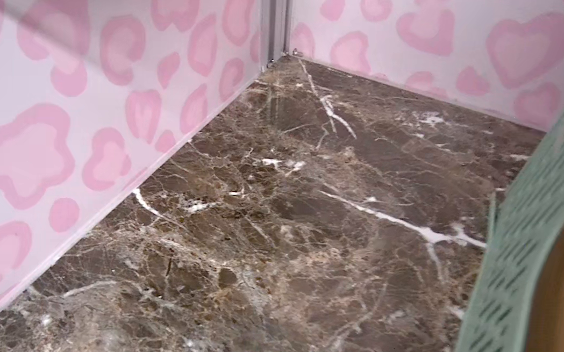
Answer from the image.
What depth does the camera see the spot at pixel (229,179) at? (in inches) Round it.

14

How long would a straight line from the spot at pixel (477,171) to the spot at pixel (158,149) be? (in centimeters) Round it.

35

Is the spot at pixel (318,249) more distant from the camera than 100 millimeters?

yes

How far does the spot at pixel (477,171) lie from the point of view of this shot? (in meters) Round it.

0.39

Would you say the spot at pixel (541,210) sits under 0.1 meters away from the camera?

no

